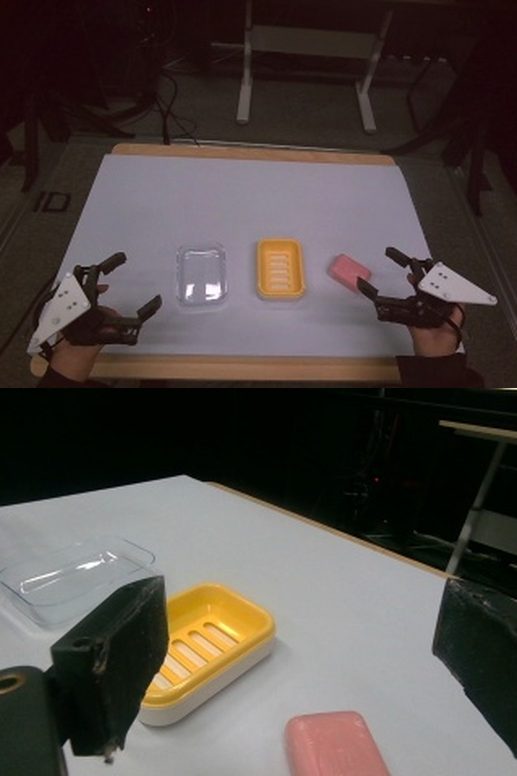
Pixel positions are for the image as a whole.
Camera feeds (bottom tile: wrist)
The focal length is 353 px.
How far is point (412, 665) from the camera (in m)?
0.32
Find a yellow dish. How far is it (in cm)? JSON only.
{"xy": [202, 644], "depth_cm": 30.4}
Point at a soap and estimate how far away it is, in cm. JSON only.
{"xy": [335, 744], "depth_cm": 21.1}
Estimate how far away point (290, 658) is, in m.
0.31
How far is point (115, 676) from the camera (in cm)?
6.8
